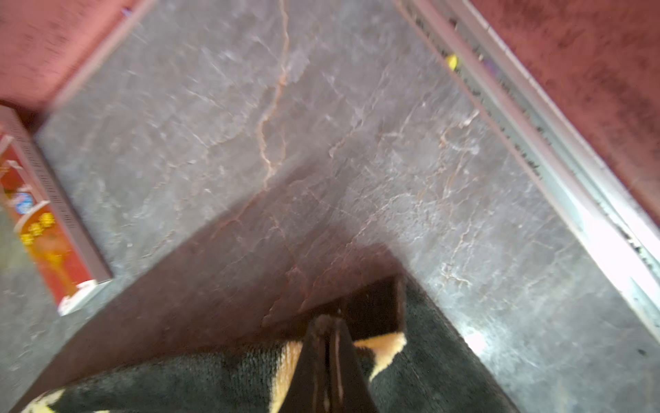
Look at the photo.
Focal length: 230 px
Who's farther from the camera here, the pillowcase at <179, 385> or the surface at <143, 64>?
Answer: The surface at <143, 64>, it's more distant.
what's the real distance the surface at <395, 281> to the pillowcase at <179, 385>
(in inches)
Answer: Just about 7.0 inches.
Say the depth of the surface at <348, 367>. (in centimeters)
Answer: 7.0 centimeters or so.
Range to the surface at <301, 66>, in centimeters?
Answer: I'd estimate 18.0 centimeters.
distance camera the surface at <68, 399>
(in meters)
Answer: Around 0.181 meters.
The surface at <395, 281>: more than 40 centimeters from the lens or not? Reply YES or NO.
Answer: NO.
